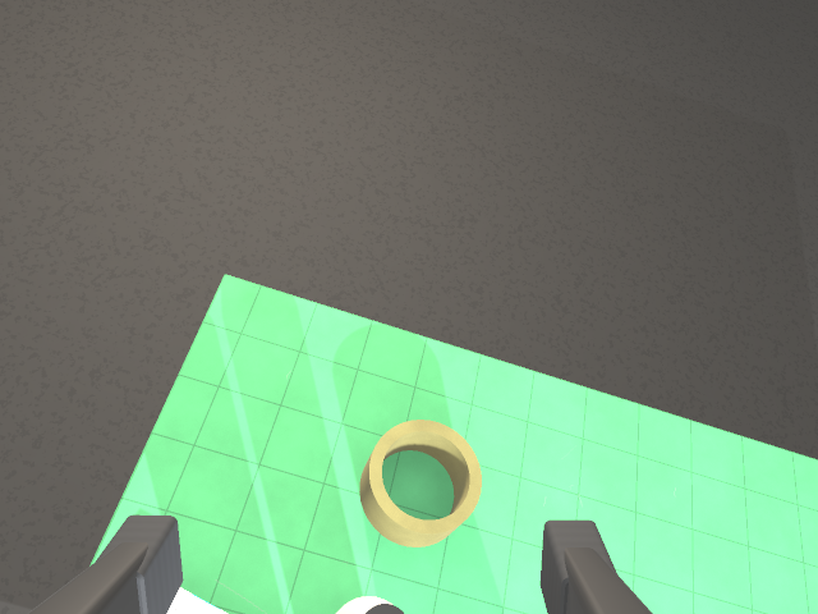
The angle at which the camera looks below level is 56 degrees.
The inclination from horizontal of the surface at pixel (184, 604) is 0 degrees.
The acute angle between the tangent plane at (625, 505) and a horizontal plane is 0 degrees.
